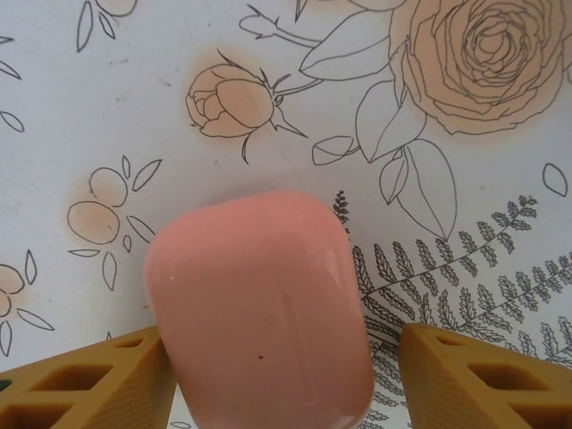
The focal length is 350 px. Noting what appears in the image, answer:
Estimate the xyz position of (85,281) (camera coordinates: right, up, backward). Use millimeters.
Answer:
(-52, -17, -90)

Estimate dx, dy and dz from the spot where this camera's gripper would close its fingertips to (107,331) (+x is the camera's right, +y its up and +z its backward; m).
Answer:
(-0.049, 0.003, -0.001)

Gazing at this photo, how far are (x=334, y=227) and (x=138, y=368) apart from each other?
49mm

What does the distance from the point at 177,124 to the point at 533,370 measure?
89 millimetres

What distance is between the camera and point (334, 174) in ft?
0.269

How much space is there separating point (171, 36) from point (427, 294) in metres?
0.086

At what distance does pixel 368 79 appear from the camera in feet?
0.251

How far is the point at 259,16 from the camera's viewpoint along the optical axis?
73mm

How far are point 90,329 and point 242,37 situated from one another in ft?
0.274

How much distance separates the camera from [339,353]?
0.071 metres

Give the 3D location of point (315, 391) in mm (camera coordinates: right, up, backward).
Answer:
(6, -37, -73)

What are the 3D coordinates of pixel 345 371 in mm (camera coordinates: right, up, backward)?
(12, -33, -72)

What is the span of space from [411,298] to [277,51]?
6.8 cm

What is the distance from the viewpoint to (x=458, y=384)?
0.064 metres

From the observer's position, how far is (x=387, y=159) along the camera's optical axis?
3.19 inches

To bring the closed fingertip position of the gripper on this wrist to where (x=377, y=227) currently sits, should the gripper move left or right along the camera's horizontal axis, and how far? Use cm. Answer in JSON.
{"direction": "right", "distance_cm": 2.1}

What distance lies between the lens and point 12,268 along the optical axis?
0.294ft

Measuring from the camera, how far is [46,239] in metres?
0.087

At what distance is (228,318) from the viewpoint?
6.9 centimetres

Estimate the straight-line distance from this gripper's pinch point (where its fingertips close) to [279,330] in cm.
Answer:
2.7

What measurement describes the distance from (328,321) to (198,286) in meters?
0.026
